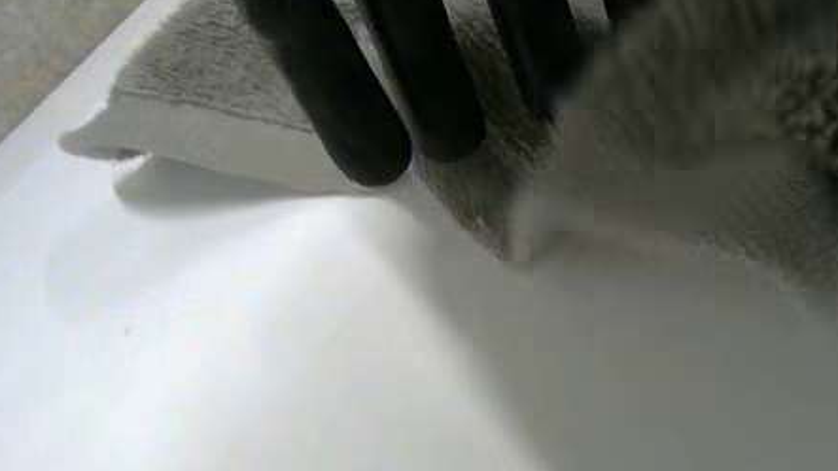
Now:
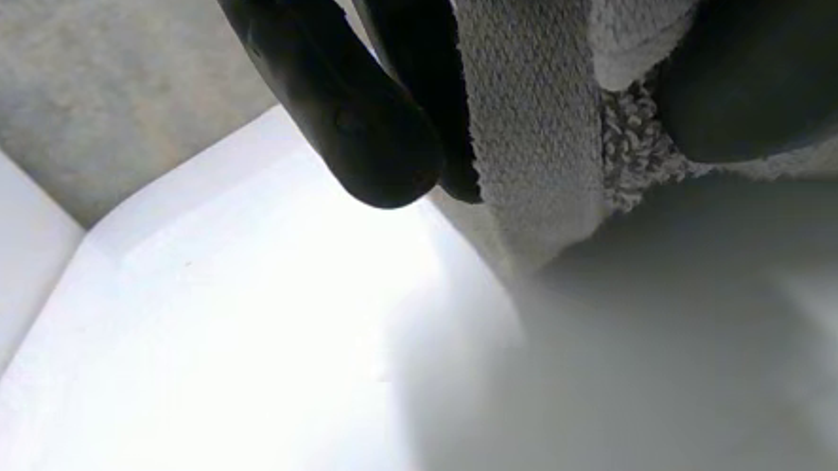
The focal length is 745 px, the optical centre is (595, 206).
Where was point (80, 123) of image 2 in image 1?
out of view
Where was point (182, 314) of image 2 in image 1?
out of view
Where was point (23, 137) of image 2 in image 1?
out of view
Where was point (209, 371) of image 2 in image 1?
out of view
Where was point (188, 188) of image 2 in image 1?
out of view
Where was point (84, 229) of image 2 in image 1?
out of view
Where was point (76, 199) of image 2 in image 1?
out of view
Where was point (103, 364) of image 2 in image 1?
out of view
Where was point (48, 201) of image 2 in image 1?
out of view
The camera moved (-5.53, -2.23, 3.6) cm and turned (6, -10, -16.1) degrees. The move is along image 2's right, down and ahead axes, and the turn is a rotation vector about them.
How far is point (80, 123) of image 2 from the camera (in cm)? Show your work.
Match in image 1: out of view, so can't triangulate
Depth by eye ≈ 57.0 cm
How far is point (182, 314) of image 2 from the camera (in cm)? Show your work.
Match in image 1: out of view, so can't triangulate
Depth by eye ≈ 35.1 cm
